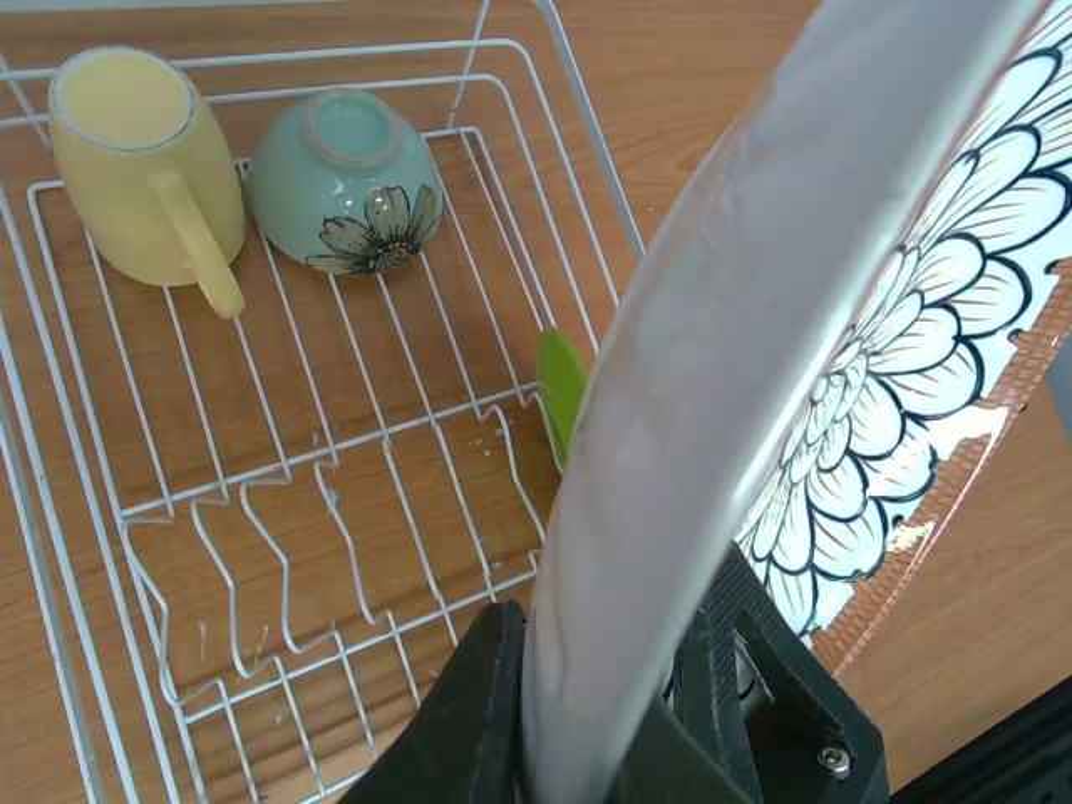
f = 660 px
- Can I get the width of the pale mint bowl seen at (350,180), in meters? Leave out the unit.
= 0.108
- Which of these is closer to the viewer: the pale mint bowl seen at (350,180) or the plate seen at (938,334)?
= plate
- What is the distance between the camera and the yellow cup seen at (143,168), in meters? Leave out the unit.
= 0.287
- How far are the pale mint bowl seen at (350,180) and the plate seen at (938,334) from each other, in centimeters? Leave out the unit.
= 30.2
